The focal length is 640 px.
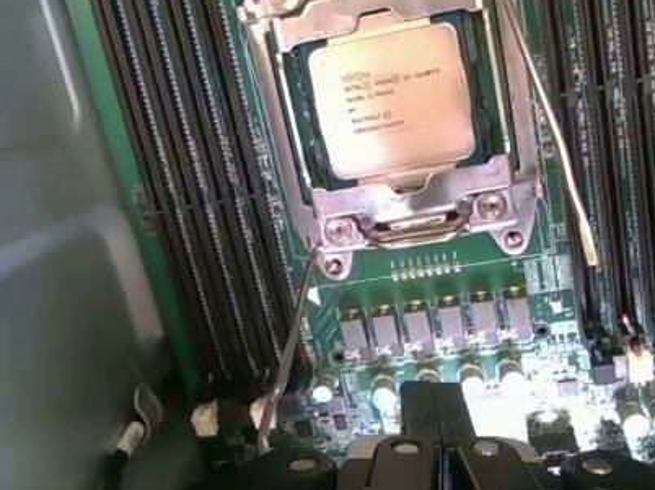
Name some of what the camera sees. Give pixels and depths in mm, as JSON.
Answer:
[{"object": "motherboard", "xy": [393, 297], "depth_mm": 204}]

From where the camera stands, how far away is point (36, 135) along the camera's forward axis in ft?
0.585

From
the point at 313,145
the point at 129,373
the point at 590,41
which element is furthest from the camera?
the point at 129,373

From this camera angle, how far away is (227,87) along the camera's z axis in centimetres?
18.8

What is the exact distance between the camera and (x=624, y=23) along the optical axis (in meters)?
0.163

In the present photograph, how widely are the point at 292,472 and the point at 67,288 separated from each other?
4.36 inches

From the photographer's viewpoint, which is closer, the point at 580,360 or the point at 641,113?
the point at 641,113

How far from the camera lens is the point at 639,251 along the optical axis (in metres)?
0.182

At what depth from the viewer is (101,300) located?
20.2cm

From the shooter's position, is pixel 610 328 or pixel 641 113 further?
pixel 610 328

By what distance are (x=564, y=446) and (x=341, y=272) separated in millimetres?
93

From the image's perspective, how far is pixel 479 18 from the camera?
0.554ft

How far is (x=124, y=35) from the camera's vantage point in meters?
0.190

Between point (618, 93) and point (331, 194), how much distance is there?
0.279 ft

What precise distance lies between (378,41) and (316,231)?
60 mm

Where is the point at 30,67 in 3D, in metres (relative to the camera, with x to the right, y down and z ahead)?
(-0.081, -0.049, 0.179)

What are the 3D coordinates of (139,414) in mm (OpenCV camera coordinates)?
(-60, 54, 213)

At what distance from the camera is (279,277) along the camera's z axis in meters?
0.204
